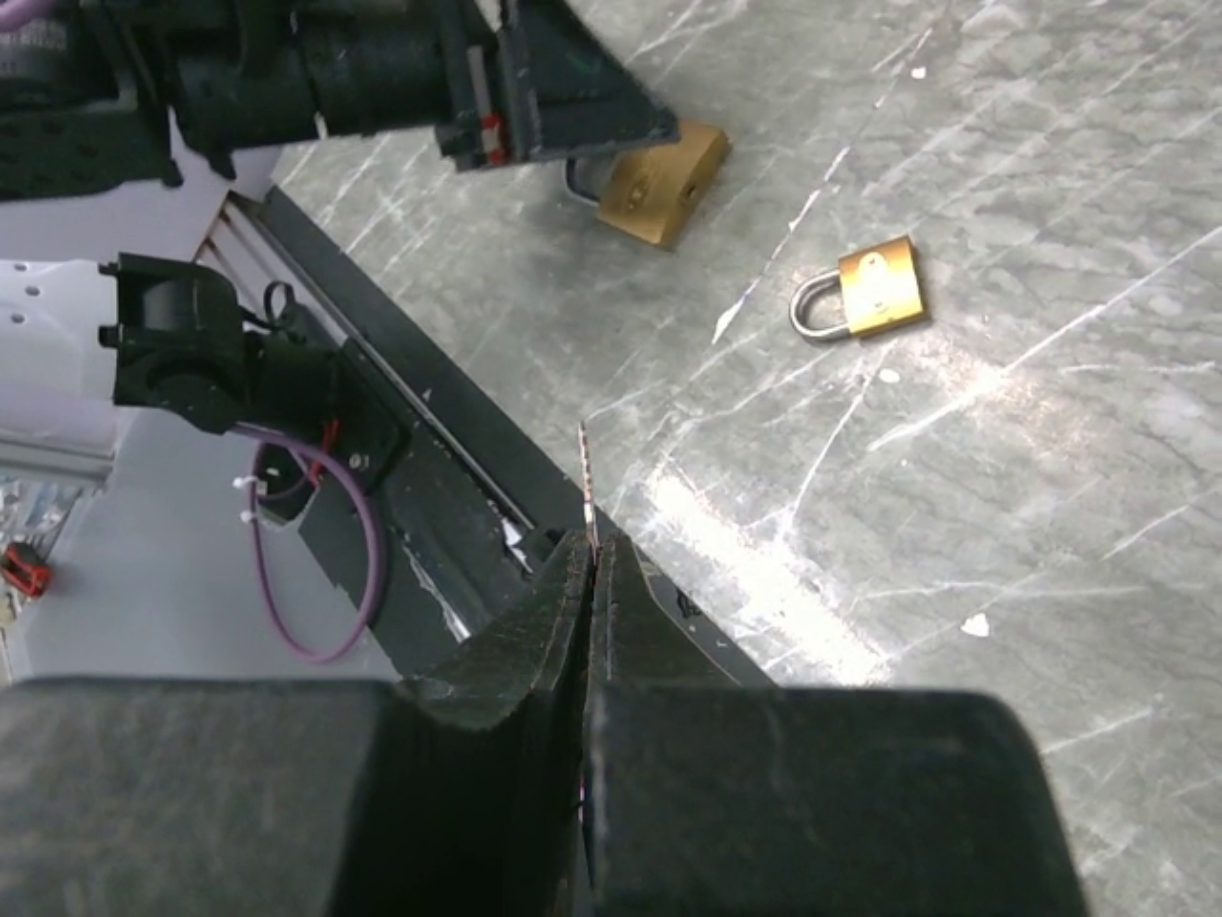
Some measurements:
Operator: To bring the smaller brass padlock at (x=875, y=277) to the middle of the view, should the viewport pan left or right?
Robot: right
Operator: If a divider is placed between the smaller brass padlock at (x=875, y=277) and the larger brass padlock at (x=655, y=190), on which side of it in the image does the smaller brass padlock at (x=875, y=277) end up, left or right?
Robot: right
